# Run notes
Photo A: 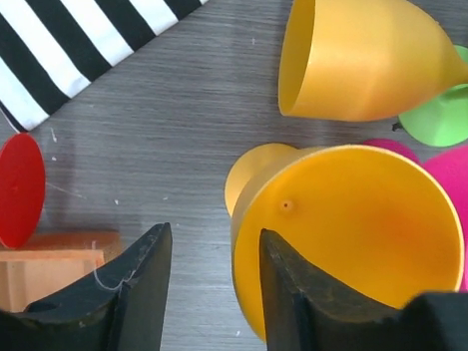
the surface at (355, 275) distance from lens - 17.9 cm
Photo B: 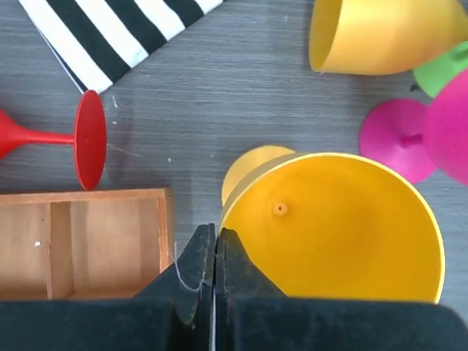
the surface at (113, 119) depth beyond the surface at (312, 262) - 14.1 cm
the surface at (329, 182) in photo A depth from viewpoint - 17.4 cm
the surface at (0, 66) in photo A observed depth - 26.7 cm
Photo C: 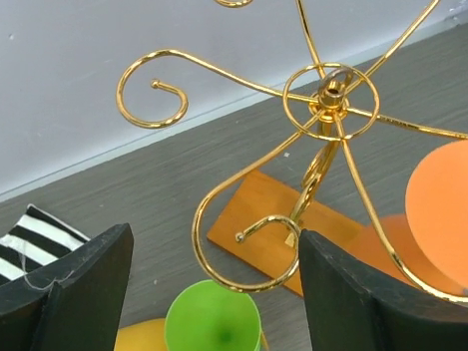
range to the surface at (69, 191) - 58.6 cm
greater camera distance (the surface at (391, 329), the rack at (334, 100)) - The rack at (334, 100)
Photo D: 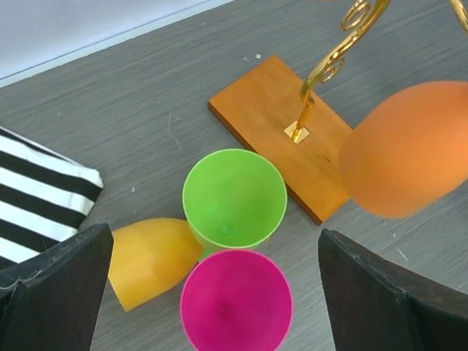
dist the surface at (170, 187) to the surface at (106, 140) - 10.5 cm
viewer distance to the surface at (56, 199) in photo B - 27.8 cm
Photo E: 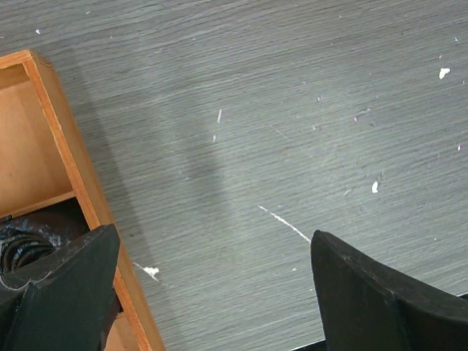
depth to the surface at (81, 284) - 10.7 cm
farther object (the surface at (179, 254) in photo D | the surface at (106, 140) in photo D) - The surface at (106, 140) in photo D
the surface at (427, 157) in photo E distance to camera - 32.4 cm
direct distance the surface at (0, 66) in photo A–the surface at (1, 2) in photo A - 4.3 cm
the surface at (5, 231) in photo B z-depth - 31.9 cm
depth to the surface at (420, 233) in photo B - 13.9 cm
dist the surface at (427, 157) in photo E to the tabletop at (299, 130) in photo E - 11.1 cm
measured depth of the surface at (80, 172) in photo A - 28.7 cm
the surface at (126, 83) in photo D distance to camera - 52.8 cm
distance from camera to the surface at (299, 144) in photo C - 59.1 cm
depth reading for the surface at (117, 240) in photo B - 32.5 cm
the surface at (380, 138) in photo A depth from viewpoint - 29.9 cm
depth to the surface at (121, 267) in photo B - 32.5 cm
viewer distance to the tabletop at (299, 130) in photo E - 30.3 cm
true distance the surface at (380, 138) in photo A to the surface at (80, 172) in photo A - 22.7 cm
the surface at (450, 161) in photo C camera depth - 18.8 cm
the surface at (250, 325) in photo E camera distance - 31.1 cm
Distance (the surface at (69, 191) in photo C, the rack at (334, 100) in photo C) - 47.9 cm
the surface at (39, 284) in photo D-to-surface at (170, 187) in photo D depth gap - 39.2 cm
